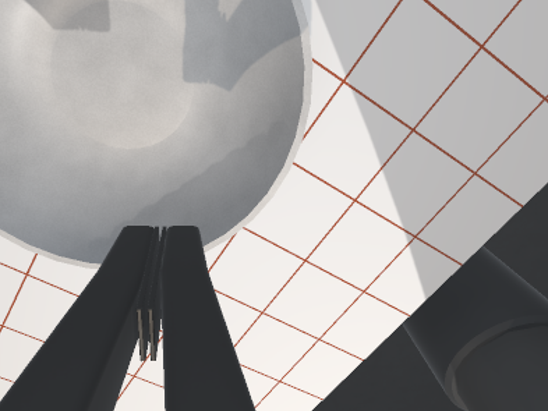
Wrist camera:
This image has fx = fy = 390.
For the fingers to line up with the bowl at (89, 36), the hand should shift 3.5 cm left.
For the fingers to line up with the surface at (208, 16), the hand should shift 1.6 cm right.
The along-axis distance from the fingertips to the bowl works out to 9.0 cm.
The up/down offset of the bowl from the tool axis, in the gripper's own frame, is 5.5 cm up.
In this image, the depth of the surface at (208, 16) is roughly 16.2 cm.
